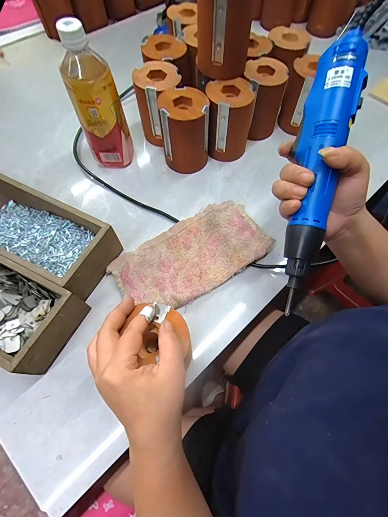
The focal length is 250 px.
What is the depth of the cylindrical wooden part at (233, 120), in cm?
43.4
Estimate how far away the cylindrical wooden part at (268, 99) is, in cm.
46.0
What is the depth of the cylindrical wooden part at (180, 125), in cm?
41.7
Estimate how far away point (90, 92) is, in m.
0.349
